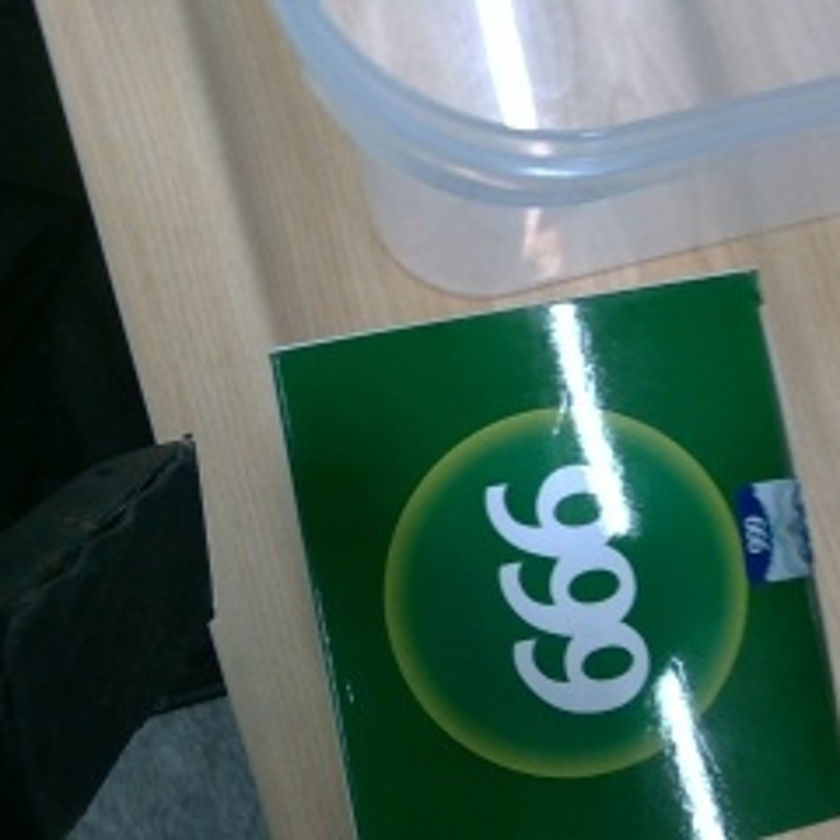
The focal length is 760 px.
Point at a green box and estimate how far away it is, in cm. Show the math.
Position in the image: (551, 519)
Edge pixels: (324, 629), (806, 539)
Apparent size = sqrt((806 - 324)**2 + (629 - 539)**2) = 490 px
Real size ~ 7.3 cm
Depth = focal length * real size / apparent size = 760 * 7.3 / 490 = 11.3 cm
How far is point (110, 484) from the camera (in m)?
0.078
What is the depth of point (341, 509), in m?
0.111
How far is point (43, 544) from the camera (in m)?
0.067
